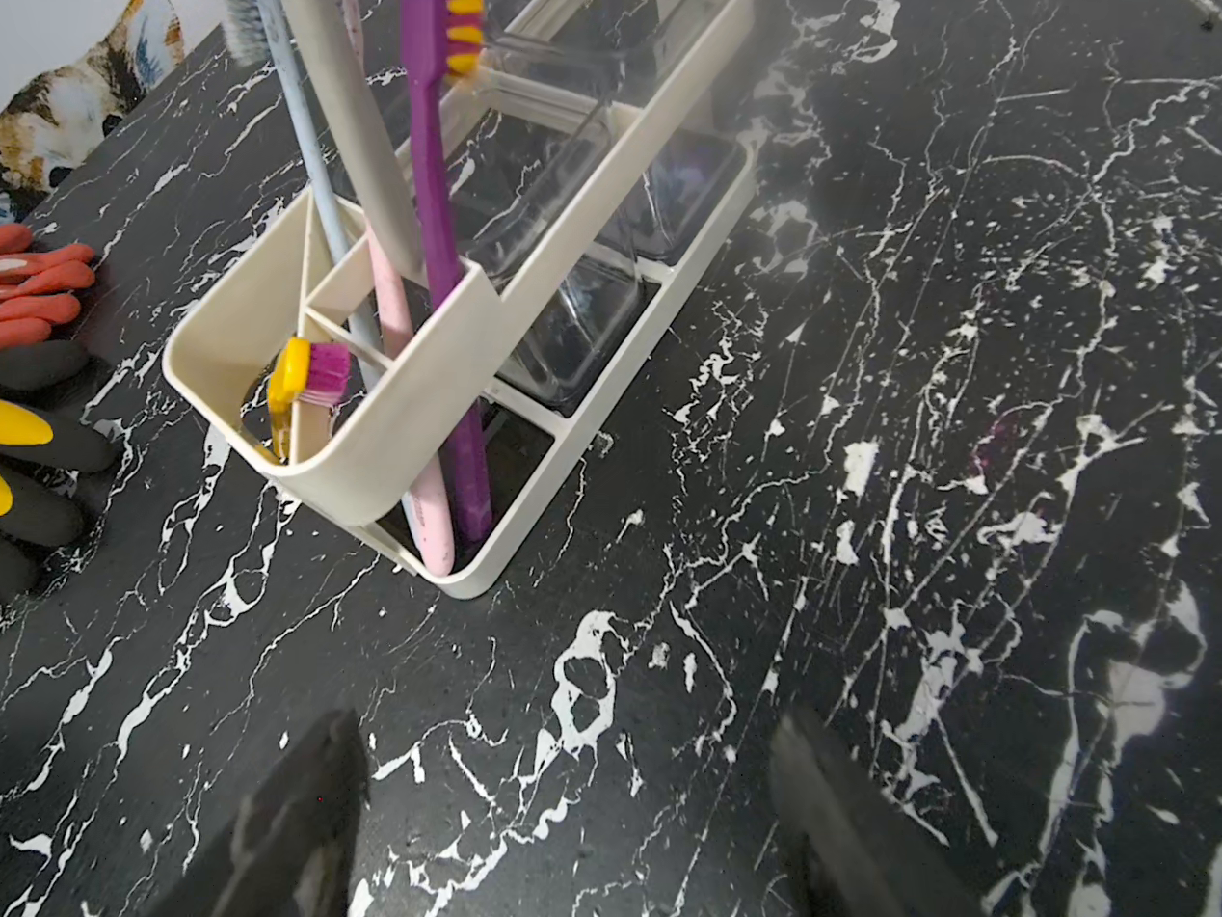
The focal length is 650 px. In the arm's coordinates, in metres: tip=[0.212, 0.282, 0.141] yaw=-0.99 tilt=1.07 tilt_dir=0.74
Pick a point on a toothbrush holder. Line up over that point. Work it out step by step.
Toothbrush holder: at (409, 386)
Where the gripper would land: (687, 789)
Error right in the picture ≈ -0.053 m
Error up in the picture ≈ 0.083 m
Picture right, in the arm's axes = (cos(yaw), sin(yaw)) = (cos(-0.99), sin(-0.99)) = (0.549, -0.836)
Picture up, in the arm's axes = (-sin(yaw), cos(yaw)) = (0.836, 0.549)
Move = error right * picture right + error up * picture up = -0.053 * (0.549, -0.836) + 0.083 * (0.836, 0.549) = (0.040, 0.090) m
Goal = tip + move = (0.212, 0.282) + (0.040, 0.090) = (0.252, 0.372) m
Distance to move = sqrt(0.040^2 + 0.090^2) = 0.098 m
Lined up before the move (within 0.02 m)? 0.098 >= 0.02, so no
